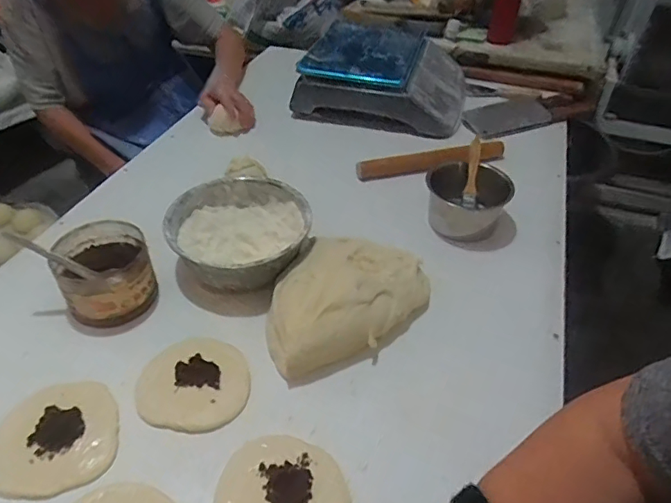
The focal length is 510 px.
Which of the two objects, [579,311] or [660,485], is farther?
[579,311]

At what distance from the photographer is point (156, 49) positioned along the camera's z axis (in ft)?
4.349

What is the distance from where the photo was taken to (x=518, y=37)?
4.783 feet

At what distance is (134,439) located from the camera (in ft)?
1.836

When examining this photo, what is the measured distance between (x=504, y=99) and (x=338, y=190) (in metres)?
0.503

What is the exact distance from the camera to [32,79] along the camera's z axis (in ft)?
3.942

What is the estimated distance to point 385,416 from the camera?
59.7 cm

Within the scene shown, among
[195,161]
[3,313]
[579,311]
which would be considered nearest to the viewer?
[3,313]

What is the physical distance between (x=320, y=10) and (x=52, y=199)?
4.887 feet

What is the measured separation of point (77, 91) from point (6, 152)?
1128 mm

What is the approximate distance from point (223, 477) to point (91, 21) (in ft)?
3.661

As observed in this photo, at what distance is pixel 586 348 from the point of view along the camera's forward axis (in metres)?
1.850

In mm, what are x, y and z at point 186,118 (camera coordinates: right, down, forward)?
(-316, -281, 1073)

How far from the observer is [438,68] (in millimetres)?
1209

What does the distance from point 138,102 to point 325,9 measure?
84.8 centimetres

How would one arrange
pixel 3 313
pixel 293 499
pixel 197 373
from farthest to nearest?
pixel 3 313, pixel 197 373, pixel 293 499

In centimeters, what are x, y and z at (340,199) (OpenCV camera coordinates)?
(1.0, -9.9, 98.3)

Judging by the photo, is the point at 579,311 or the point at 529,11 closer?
the point at 529,11

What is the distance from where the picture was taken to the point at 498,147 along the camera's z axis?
0.988 metres

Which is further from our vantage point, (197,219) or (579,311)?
(579,311)

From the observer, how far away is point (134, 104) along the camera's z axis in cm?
131.7

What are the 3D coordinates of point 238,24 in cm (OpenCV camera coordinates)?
(-35.1, -81.8, 182.5)

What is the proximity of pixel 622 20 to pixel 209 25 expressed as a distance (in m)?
1.435
